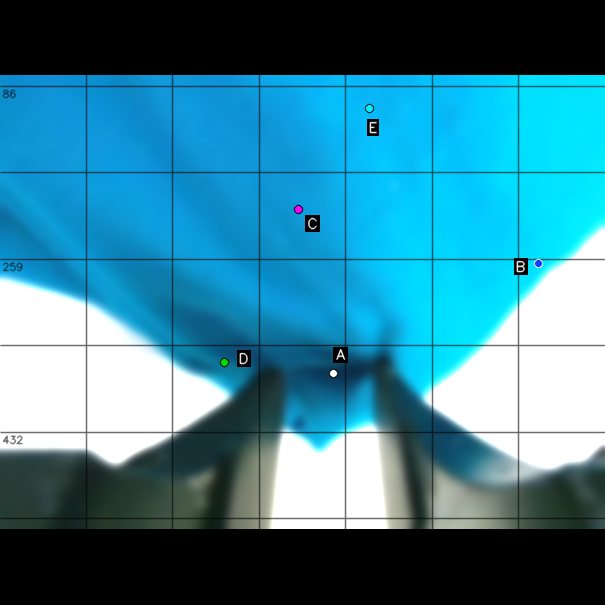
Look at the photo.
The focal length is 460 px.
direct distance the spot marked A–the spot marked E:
7.8 centimeters.
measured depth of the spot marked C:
12.2 centimeters.
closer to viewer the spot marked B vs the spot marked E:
The spot marked E.
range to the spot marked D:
13.3 centimeters.
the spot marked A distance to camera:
14.7 centimeters.
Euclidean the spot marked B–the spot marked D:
12.5 centimeters.
